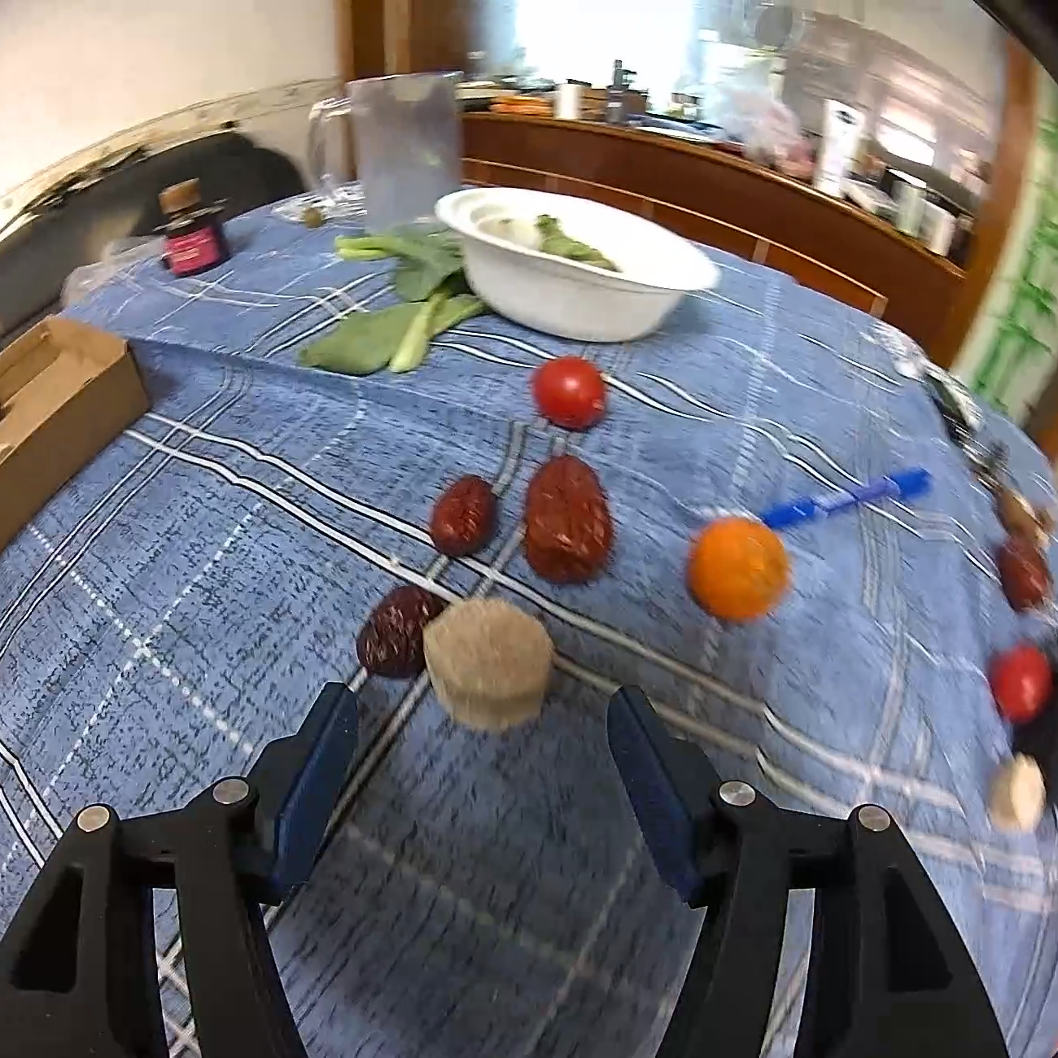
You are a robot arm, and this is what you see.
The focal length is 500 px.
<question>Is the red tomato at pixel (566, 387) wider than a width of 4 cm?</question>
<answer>no</answer>
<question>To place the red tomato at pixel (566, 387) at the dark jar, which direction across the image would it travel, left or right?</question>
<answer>left</answer>
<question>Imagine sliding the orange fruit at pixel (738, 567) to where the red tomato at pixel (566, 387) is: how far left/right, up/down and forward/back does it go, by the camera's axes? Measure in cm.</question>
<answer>left: 4.0 cm, up: 6.9 cm, forward: 5.4 cm</answer>
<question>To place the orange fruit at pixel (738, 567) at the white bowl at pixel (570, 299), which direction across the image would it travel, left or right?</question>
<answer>left</answer>
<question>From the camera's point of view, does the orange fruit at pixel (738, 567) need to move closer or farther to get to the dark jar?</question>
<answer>farther</answer>
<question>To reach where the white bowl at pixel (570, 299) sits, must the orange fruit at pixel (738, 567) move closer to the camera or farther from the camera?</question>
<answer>farther</answer>
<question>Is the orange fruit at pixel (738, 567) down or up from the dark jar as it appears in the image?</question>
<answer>down</answer>
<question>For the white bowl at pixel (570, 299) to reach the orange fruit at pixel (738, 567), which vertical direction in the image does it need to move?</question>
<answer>down</answer>
